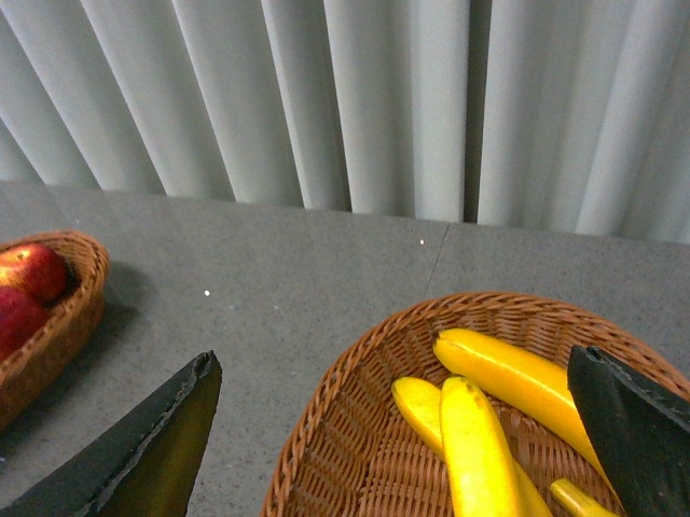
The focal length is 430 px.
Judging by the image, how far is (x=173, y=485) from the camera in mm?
73

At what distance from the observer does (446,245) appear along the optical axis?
516mm

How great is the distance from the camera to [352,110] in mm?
516

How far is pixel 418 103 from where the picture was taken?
1.620 feet

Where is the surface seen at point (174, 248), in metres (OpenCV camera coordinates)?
(-0.236, -0.021, 0.590)

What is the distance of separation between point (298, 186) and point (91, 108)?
0.347 meters

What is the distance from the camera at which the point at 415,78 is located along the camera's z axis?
0.480 meters

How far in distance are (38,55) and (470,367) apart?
28.70 inches

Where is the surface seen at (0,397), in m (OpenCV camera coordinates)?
(-0.288, 0.112, 0.356)

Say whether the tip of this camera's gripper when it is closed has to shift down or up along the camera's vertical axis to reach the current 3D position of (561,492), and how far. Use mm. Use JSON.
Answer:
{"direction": "down", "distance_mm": 121}

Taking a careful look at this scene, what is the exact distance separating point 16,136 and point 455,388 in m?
0.868

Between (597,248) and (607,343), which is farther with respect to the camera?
(597,248)

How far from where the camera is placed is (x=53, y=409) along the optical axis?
400 mm

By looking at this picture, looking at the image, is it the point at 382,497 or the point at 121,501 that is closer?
the point at 121,501

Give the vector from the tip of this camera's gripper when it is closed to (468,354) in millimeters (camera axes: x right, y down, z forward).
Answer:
(85, 47, 224)

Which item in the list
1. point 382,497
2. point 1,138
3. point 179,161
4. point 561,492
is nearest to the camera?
point 561,492

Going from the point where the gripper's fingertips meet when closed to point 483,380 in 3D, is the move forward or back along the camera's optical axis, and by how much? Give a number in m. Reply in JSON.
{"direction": "forward", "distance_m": 0.220}

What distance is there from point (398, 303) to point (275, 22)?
34.2 cm

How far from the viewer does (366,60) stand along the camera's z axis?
482mm

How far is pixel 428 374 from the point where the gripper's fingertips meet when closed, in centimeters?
27.5

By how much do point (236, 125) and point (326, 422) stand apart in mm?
445

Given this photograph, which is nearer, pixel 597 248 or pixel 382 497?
pixel 382 497

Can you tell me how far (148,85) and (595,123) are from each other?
57.2 cm

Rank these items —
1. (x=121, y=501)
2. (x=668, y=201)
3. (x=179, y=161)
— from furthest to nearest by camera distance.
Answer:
(x=179, y=161), (x=668, y=201), (x=121, y=501)

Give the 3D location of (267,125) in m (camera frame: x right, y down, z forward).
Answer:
(-0.109, -0.194, 0.599)

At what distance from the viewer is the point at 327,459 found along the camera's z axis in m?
0.289

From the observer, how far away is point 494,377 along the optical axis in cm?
31.4
